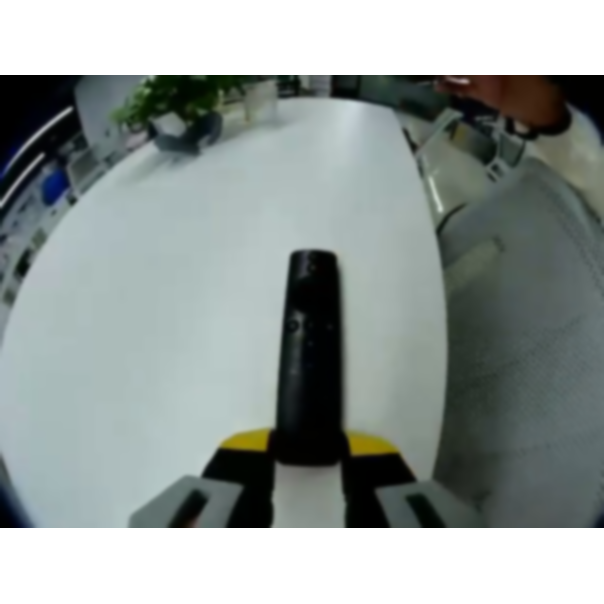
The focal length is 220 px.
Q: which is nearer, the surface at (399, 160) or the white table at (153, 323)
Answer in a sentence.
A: When the surface at (399, 160) and the white table at (153, 323) are compared by distance to the camera, the closer is the white table at (153, 323).
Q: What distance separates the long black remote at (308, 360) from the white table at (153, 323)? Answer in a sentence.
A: The distance of the long black remote at (308, 360) from the white table at (153, 323) is about 0.143 m.
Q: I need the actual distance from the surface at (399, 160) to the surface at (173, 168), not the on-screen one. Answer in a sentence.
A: As the crow flies, the surface at (399, 160) to the surface at (173, 168) is 0.442 m.
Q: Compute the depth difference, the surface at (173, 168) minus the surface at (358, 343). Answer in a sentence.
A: Relative to the surface at (358, 343), the surface at (173, 168) is further back by 0.193 m.
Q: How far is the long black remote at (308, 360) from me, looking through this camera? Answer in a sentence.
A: Relative to the camera, the long black remote at (308, 360) sits at a depth of 0.119 m.
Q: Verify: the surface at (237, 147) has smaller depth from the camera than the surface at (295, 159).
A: no
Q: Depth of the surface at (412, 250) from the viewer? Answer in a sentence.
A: The camera depth at the surface at (412, 250) is 0.194 m.
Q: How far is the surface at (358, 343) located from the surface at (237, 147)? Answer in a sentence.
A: Going straight from the surface at (358, 343) to the surface at (237, 147) covers 0.439 m.
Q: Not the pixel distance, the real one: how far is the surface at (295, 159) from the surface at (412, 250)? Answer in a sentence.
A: The distance from the surface at (295, 159) to the surface at (412, 250) is 0.240 m.
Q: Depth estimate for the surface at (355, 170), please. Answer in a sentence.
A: The z-distance from the camera to the surface at (355, 170) is 0.279 m.
